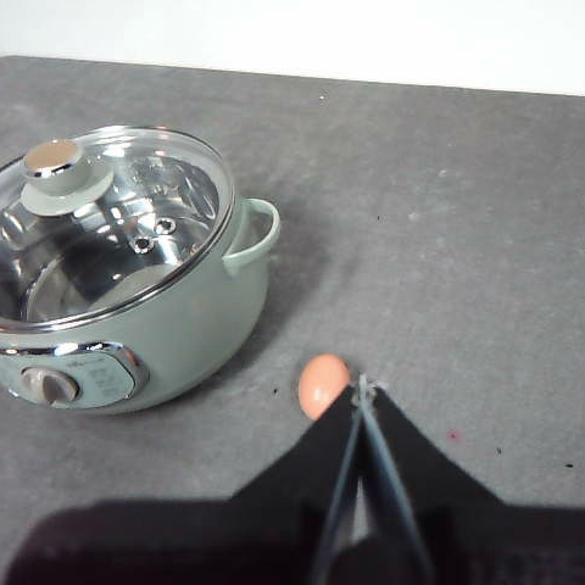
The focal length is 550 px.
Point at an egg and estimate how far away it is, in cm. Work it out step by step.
Pixel: (324, 378)
Edges: (301, 404), (340, 358)
Apparent size = √((340 - 301)² + (404 - 358)²) = 60 px
Actual size ≈ 4.9 cm
Distance from the camera = focal length × actual size / apparent size = 550 × 4.9 / 60 = 44.9 cm
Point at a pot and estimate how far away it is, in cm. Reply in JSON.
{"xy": [121, 256], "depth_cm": 52.6}
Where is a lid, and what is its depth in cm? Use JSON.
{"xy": [94, 222], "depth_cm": 50.4}
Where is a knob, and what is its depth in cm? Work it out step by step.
Pixel: (45, 384)
Edges: (22, 386), (77, 386)
Apparent size = 77 - 22 = 55 px
Actual size ≈ 4.1 cm
Distance from the camera = focal length × actual size / apparent size = 550 × 4.1 / 55 = 41.0 cm
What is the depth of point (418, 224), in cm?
59.9
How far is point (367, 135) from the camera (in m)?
0.713
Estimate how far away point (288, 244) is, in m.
0.595
